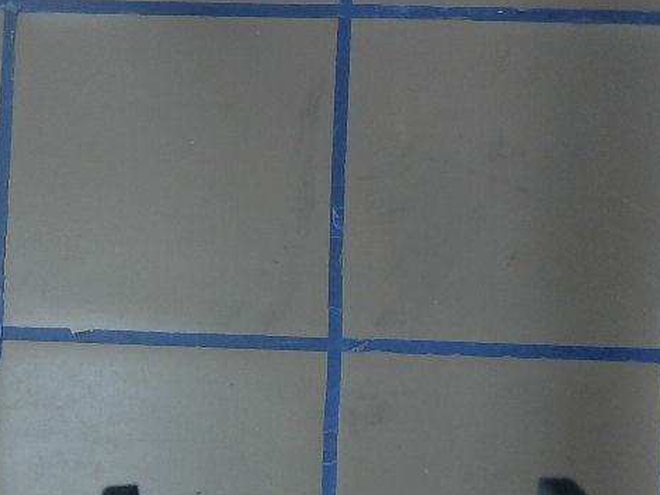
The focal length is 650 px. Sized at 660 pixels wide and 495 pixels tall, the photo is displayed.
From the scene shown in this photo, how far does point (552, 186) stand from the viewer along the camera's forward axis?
18.76 inches

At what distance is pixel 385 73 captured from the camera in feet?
1.56

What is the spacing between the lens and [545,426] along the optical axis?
471 mm

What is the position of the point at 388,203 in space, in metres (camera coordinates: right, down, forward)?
(0.041, -0.032, 0.472)

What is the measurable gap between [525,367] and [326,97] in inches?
9.41

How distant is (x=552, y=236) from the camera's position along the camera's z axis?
1.560 ft

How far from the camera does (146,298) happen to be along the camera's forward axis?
1.521 ft

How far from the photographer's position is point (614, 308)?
47.5 cm

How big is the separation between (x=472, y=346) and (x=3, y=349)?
33.8 centimetres

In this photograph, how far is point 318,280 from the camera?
0.47 meters

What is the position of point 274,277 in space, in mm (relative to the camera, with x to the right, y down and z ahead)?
(-40, 22, 467)

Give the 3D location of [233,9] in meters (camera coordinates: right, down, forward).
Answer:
(-0.070, -0.172, 0.472)

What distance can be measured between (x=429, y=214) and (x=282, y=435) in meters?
0.19

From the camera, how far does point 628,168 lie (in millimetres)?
479

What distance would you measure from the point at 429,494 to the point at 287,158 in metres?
0.26

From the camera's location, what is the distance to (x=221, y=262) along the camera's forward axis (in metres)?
0.47

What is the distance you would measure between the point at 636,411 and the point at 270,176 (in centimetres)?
30.8

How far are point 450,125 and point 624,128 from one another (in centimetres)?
12.3
